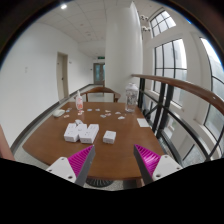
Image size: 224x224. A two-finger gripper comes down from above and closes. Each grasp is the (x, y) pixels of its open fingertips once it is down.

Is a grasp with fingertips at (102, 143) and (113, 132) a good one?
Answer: Yes

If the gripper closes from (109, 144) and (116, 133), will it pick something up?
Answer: Yes

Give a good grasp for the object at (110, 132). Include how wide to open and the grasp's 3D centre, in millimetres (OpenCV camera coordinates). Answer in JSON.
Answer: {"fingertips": [[102, 136], [117, 139]], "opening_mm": 65, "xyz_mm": [-9, 116, 371]}

